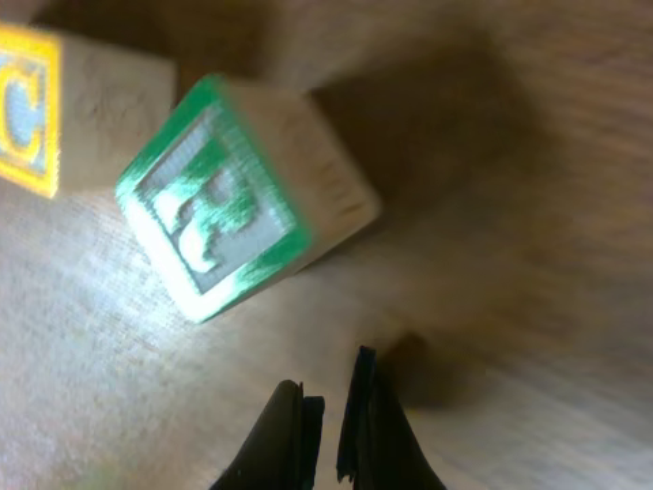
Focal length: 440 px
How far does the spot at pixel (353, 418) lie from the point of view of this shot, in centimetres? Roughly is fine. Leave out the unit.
9
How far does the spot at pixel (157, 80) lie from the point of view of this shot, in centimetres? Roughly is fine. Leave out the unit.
10
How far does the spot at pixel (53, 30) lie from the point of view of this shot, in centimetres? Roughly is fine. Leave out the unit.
12
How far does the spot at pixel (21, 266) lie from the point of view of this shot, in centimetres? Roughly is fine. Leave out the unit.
15
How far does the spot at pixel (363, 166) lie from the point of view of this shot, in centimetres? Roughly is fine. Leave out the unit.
9
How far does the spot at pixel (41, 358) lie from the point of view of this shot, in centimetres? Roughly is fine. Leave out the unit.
16
